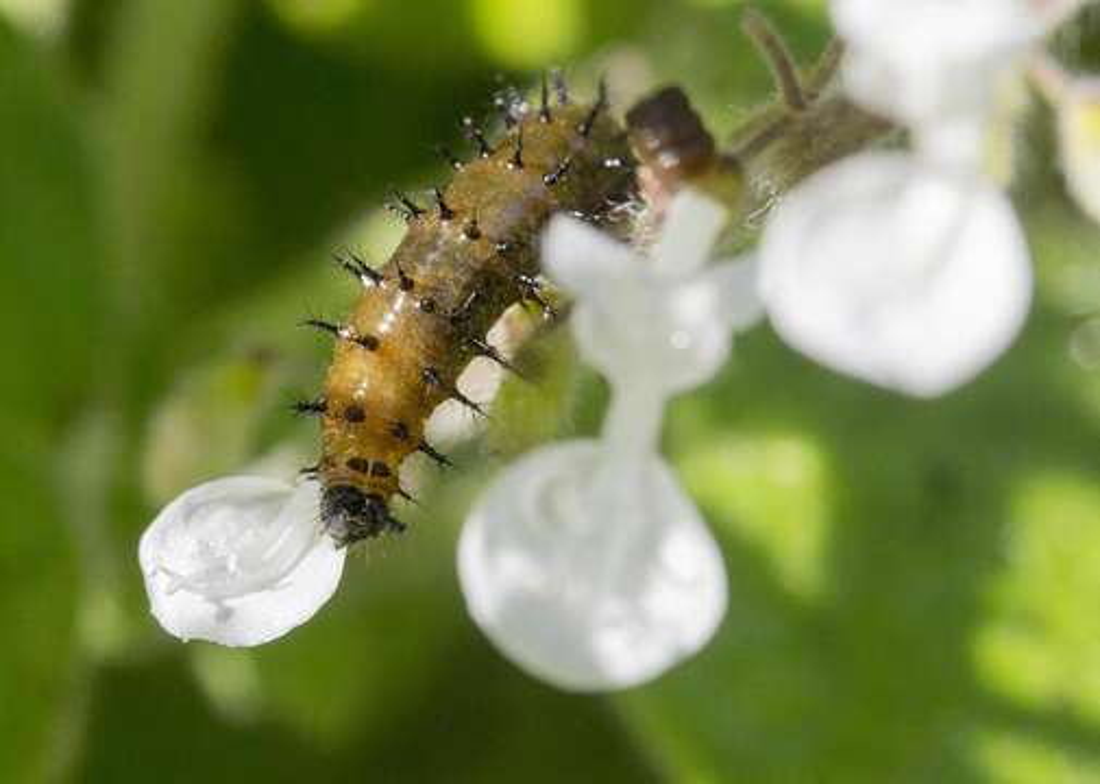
Camera distance of the white flower at <615, 497> in millimetres?
Answer: 173
what length is the white flower at <615, 497>
I need it in millimetres.
Answer: 23
What's the range from the camera to the translucent white petal at <896, 273> in millimetres?
Answer: 165
How wide do my fingers need to spread to hold the translucent white petal at <896, 273> in millimetres?
Answer: 12
